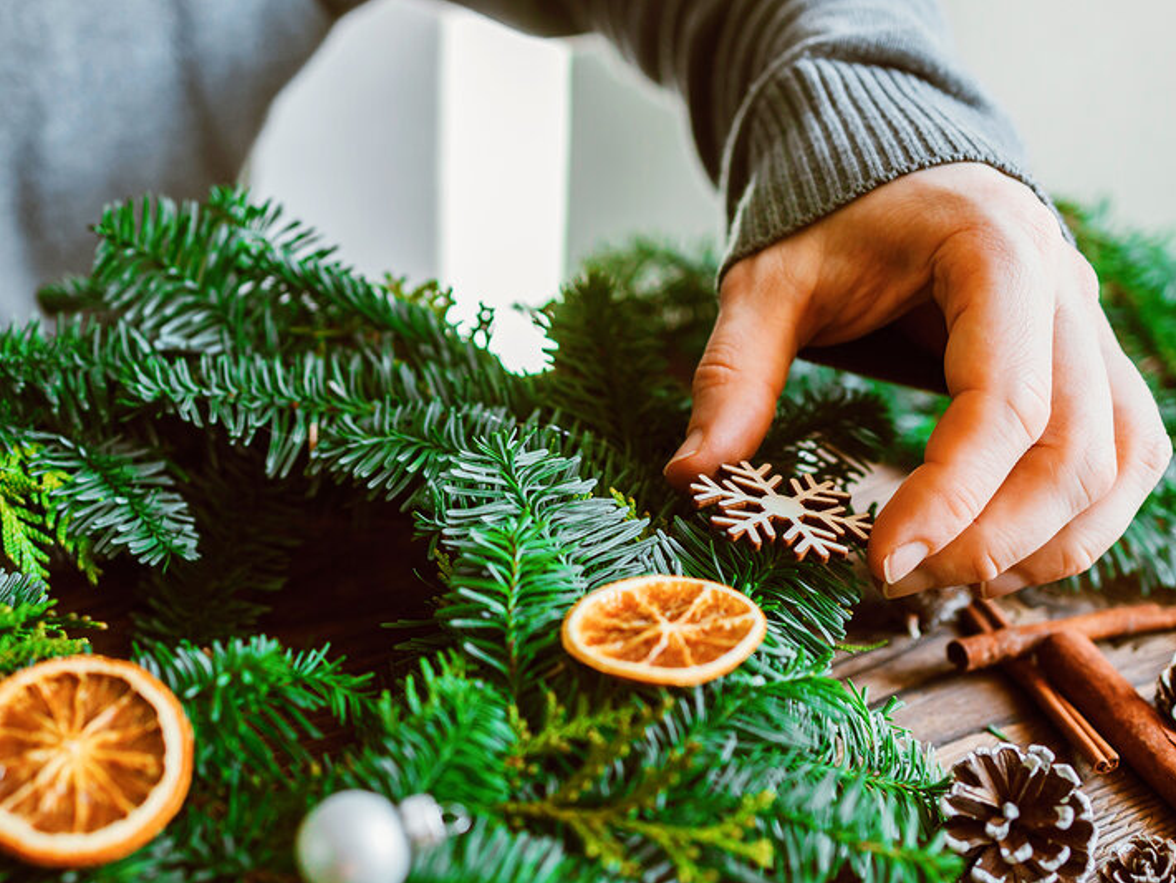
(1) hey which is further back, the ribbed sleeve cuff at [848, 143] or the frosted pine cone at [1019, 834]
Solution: The ribbed sleeve cuff.
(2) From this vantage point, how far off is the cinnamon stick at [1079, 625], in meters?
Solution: Approximately 0.423m.
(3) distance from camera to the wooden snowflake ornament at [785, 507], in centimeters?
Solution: Approximately 37.5cm.
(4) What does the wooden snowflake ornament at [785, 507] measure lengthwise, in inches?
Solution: Approximately 2.0in.
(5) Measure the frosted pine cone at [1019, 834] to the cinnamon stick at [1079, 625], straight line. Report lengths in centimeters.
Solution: Approximately 11.5cm.
